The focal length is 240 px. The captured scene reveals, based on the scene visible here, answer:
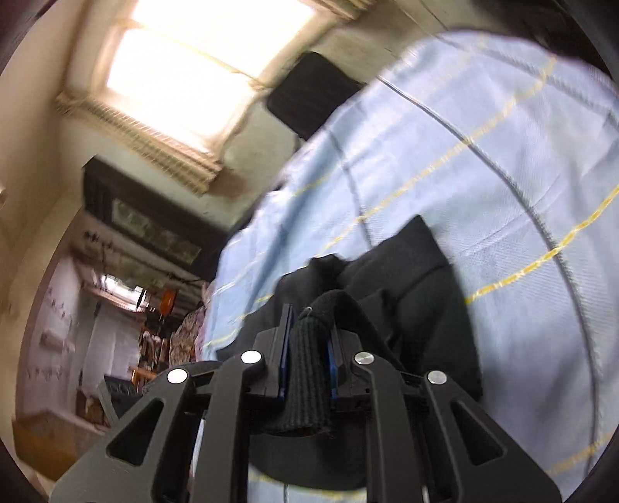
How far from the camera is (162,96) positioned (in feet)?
3.263

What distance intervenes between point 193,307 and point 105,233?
1500 millimetres

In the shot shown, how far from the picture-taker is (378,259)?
0.657 feet

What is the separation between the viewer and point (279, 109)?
1.088m

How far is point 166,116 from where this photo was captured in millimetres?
1110

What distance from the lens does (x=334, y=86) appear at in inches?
37.79

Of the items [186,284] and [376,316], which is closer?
[376,316]

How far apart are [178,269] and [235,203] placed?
3.260ft

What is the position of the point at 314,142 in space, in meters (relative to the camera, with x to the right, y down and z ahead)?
(0.018, -0.250, 0.500)

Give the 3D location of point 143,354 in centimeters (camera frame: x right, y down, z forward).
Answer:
(-330.8, 205.0, 363.0)

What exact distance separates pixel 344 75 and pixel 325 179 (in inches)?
36.42

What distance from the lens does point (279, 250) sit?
1.418ft

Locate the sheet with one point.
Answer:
[503,163]

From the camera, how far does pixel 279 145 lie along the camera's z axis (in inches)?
51.40

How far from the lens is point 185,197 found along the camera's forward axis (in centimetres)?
161.4

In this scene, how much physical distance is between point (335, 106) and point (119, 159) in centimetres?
156.3

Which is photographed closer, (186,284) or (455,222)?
(455,222)

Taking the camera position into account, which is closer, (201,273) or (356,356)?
(356,356)
